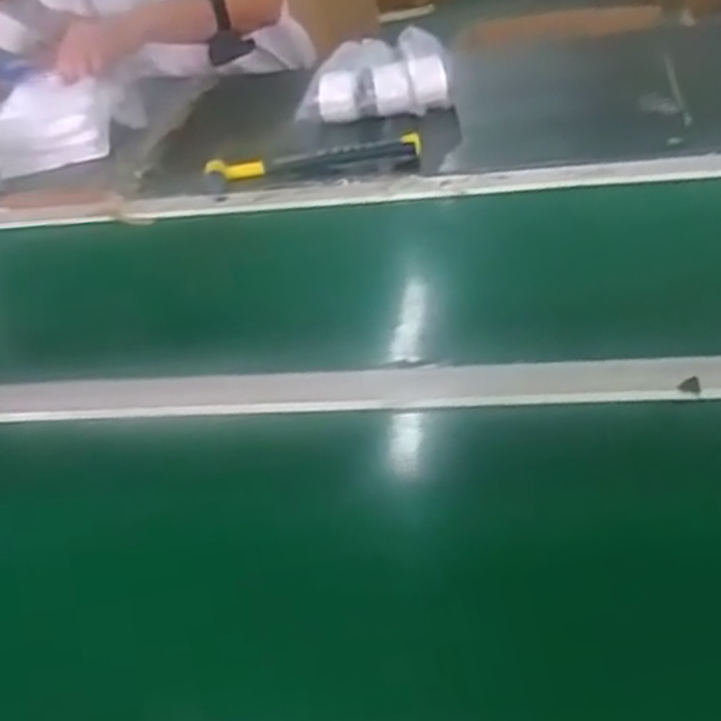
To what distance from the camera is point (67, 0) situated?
5.170ft

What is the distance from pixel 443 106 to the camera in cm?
116.7

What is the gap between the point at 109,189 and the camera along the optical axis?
1069 millimetres

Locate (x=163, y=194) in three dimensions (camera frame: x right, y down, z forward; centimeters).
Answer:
(-22.4, -18.9, 108.0)

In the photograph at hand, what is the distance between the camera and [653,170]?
3.294 ft

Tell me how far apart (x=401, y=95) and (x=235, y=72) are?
0.479 metres

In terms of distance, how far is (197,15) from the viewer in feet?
4.345

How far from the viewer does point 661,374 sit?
2.330 ft

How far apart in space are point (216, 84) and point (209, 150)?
0.349ft

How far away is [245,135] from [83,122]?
0.477m

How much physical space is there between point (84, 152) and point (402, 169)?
39.8 centimetres

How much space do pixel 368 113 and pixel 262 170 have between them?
0.179m

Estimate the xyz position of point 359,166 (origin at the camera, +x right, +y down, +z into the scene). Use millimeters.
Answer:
(-2, -218, 1070)

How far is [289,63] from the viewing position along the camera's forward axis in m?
1.578

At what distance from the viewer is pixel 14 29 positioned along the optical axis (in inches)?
52.35

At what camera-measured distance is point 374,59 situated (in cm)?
119.7

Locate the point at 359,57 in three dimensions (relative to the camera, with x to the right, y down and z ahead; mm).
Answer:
(-2, -386, 1212)

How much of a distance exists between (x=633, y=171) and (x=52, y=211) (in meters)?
0.659
